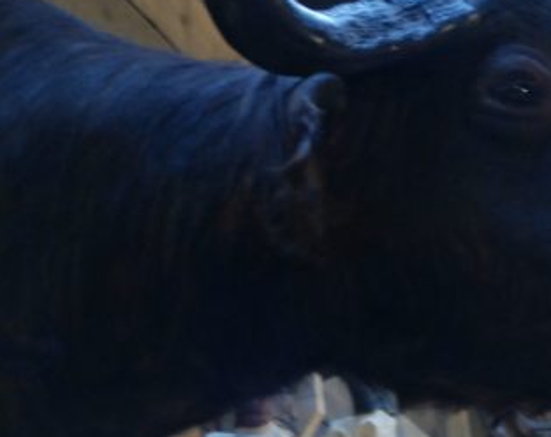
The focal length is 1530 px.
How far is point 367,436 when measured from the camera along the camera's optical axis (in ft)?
6.06

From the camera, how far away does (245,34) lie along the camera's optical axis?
1.17 meters

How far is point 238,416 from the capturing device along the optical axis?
1671mm

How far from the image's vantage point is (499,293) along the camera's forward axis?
1.23m

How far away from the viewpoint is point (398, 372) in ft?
4.25

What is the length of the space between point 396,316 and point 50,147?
0.34 metres

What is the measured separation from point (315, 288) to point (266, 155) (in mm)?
115

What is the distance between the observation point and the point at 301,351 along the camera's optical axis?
1.28m

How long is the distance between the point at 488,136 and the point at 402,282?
5.5 inches

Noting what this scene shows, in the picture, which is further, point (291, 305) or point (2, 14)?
point (2, 14)

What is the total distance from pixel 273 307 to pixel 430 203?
155 mm

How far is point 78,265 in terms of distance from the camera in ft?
4.25

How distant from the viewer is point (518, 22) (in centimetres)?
130

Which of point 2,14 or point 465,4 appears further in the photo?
point 2,14

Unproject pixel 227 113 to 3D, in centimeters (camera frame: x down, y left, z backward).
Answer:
(-9, 4, -131)

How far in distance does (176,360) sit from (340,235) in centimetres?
18

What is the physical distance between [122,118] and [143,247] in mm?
126

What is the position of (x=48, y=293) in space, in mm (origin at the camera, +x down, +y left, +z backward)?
(64, 193, -1295)

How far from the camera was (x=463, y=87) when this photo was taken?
1.28 metres

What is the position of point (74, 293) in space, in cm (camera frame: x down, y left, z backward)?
(6, 17, -129)
